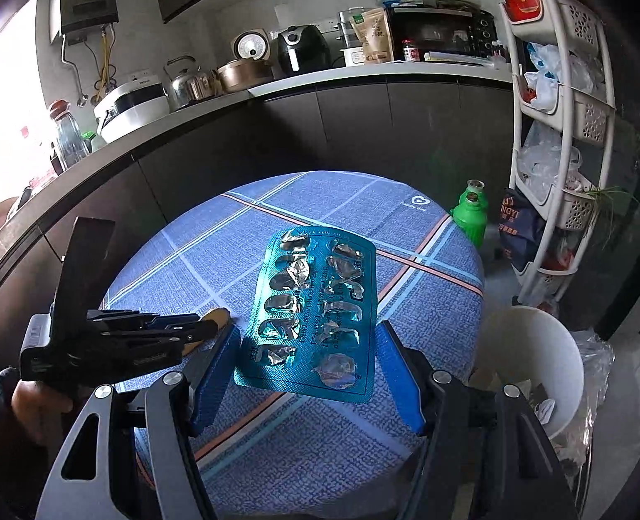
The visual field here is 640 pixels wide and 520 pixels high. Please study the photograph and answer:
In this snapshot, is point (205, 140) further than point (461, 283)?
Yes

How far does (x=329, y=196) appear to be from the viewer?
407mm

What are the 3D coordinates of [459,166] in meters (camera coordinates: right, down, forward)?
(0.610, -0.410, 0.948)

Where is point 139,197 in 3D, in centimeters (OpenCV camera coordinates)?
(-49.6, -17.9, 56.6)

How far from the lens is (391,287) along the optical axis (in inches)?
9.36

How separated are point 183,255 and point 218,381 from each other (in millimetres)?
338

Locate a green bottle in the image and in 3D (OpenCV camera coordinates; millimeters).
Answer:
(471, 218), at (507, -142, 741)

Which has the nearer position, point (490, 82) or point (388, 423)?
point (388, 423)

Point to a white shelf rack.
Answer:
(564, 112)

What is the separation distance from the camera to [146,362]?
4.79 inches

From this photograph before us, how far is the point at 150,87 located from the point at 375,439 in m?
1.13

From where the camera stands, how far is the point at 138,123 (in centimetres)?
63.8

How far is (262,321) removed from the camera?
11.5 centimetres

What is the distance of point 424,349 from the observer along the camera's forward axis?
180 mm

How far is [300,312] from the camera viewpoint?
0.12 m

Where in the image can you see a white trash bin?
(531, 361)

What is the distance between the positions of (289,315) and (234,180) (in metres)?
0.98

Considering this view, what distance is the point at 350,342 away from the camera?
0.11m

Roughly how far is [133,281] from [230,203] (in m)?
0.24

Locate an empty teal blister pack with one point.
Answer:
(311, 311)

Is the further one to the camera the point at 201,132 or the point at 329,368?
the point at 201,132
